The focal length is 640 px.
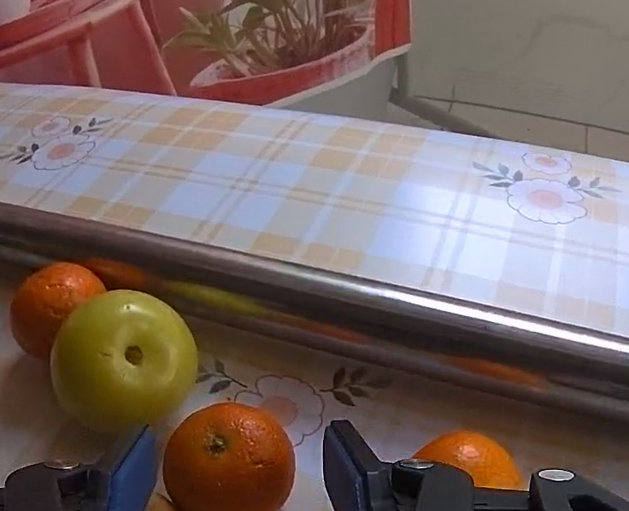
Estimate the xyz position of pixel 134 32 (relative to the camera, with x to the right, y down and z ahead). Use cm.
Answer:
(-22.9, -29.4, 77.9)

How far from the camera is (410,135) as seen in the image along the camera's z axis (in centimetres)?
34.2

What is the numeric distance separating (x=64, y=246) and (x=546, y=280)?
0.195 meters

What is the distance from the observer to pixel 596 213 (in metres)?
0.280

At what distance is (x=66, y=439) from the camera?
203 millimetres

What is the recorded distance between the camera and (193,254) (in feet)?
0.747

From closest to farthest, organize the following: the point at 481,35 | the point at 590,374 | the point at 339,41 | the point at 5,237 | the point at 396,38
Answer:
1. the point at 590,374
2. the point at 5,237
3. the point at 339,41
4. the point at 396,38
5. the point at 481,35

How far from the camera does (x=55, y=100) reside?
41.7cm

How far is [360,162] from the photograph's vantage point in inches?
12.68

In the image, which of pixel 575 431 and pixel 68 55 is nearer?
pixel 575 431

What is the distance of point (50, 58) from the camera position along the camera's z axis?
0.708 meters

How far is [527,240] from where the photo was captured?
0.268m

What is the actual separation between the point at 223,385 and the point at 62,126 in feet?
0.796

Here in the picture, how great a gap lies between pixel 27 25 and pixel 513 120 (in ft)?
3.114

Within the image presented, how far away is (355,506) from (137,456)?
0.042 meters

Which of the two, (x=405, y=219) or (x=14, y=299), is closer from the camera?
(x=14, y=299)

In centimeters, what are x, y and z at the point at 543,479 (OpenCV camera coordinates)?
(3.6, 3.4, 8.9)

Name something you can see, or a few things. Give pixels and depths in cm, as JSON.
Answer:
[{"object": "apple", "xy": [123, 360], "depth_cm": 18.1}]
